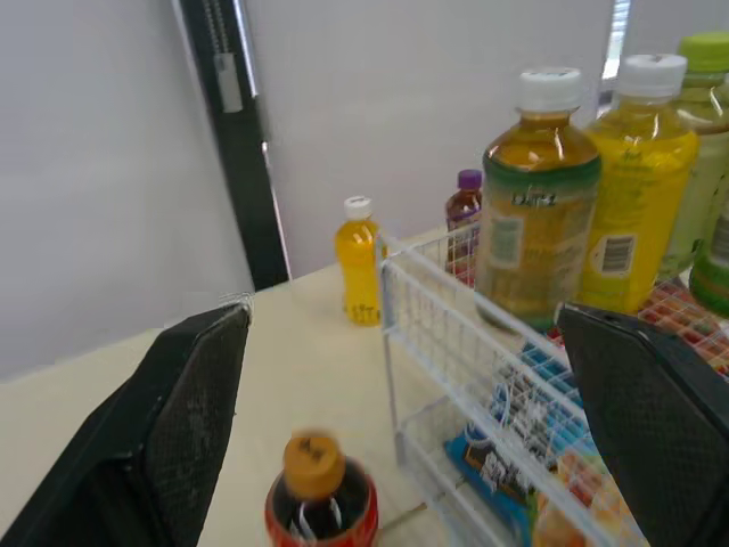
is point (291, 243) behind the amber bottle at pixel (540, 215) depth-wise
yes

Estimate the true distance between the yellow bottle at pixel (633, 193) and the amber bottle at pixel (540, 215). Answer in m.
0.060 m

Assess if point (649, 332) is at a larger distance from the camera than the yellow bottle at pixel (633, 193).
no

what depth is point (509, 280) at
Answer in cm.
25.6 cm

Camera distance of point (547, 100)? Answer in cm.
22.6 cm

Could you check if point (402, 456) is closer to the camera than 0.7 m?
yes

